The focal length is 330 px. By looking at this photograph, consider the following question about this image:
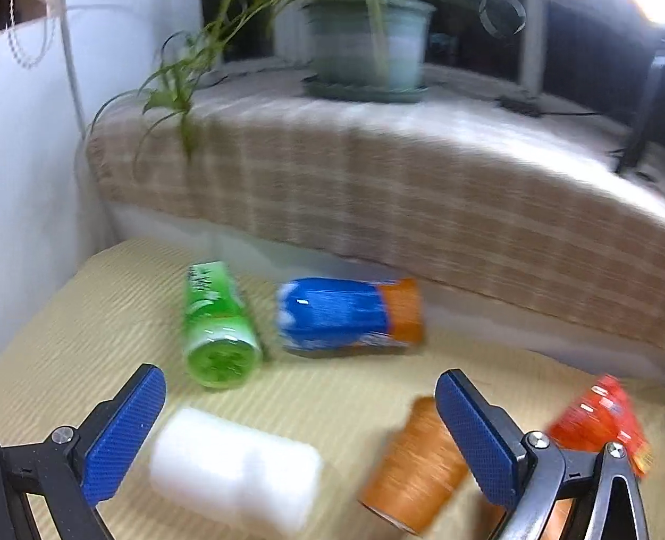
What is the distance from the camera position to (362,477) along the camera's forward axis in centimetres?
21.4

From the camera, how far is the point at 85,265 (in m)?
0.40

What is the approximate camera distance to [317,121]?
0.827 ft

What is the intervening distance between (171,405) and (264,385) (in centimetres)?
8.8

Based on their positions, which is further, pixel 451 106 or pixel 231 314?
pixel 451 106

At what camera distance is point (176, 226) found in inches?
15.94

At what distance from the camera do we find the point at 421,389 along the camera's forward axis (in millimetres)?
275

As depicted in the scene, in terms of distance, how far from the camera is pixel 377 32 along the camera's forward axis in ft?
0.87

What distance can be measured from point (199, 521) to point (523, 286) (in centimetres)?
32.7

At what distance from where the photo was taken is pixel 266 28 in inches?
31.01

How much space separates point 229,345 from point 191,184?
201 millimetres

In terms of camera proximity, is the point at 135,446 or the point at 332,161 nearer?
the point at 135,446

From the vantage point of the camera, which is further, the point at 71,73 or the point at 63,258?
the point at 63,258

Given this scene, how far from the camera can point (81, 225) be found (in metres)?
0.42

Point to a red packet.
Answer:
(604,421)

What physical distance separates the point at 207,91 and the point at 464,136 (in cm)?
37.0

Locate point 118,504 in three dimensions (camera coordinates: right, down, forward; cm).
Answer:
(-16.5, 19.0, 16.9)

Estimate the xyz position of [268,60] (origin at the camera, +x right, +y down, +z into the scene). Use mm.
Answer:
(-177, -627, 823)
